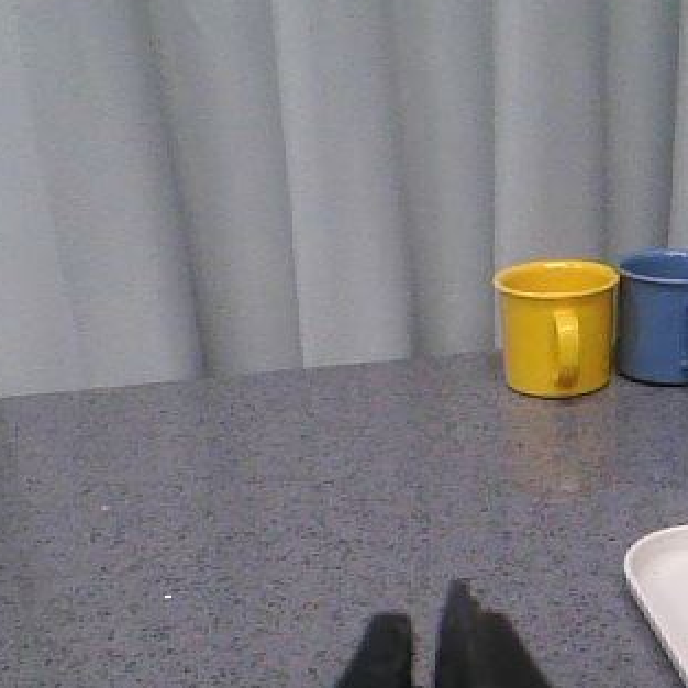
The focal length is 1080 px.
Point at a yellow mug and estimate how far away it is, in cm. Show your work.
Location: (557, 304)
Edges: (504, 328), (612, 328)
Apparent size = 612 − 504 = 108 px
Real size ≈ 6.5 cm
Depth = focal length × real size ÷ apparent size = 1080 × 6.5 ÷ 108 = 65.0 cm
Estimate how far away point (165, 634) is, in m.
0.444
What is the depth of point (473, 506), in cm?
53.5
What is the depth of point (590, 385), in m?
0.662
